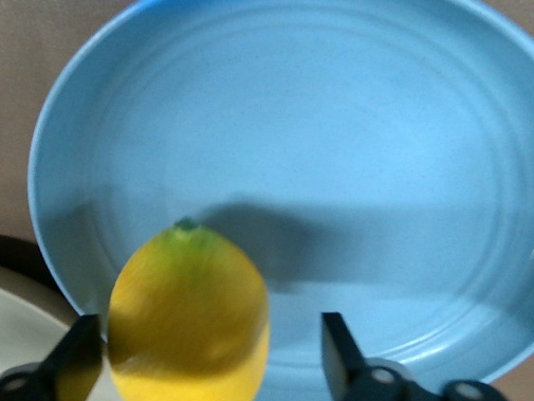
> how far sideways is the blue plate seen at [344, 113] from the tool tip
Use metres. Format: JSON Use signs: + is right.
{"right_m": 0.048}
> If I wanted my jaws lined up with the lemon seen at [188, 320], how far would I slide sideways in metres? Format: JSON Positive means right.
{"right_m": -0.006}
> From the wrist camera's point of view, how high or low is the lemon seen at [188, 320] relative to the gripper's aim in metres? Format: JSON Use signs: + is up.
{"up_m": 0.014}
